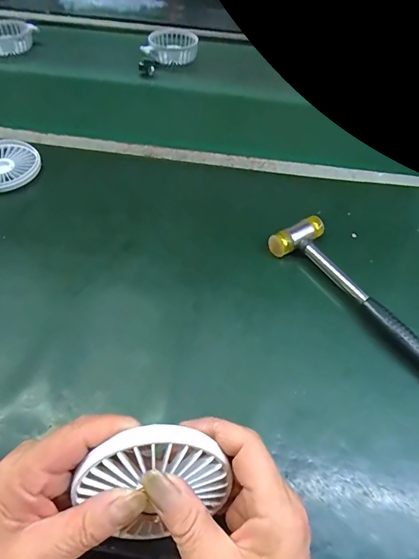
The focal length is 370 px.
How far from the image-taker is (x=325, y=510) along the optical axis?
25.3 cm

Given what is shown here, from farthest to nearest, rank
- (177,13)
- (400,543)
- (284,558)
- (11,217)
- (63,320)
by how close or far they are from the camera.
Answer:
1. (177,13)
2. (11,217)
3. (63,320)
4. (400,543)
5. (284,558)

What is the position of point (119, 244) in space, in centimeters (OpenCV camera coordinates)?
(-9.8, -3.7, 39.6)

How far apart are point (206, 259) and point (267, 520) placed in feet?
0.836

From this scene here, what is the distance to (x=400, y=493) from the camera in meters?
0.261

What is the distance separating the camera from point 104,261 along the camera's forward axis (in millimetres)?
378

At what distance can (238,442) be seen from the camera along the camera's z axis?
198mm

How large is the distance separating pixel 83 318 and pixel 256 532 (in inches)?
8.73

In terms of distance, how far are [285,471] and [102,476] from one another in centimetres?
13.6

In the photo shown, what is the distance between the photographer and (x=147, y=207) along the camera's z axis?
1.447 ft

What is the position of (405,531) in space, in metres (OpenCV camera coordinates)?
(0.132, 0.170, 0.247)

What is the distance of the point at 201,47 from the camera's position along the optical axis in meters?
0.699

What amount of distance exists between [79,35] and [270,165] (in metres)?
0.621

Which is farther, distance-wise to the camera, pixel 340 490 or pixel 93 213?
pixel 93 213

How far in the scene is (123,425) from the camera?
0.644 feet

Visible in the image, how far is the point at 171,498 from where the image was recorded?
0.614 feet

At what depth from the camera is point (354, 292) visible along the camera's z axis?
346 millimetres

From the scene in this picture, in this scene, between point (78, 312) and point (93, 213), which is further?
point (93, 213)

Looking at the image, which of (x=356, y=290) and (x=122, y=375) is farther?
(x=356, y=290)

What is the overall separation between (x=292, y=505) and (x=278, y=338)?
166 mm

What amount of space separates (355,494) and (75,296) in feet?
0.923

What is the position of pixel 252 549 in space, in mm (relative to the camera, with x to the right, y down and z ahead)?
(21, 132, 178)

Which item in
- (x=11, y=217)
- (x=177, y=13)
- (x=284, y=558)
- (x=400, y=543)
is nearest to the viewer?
(x=284, y=558)
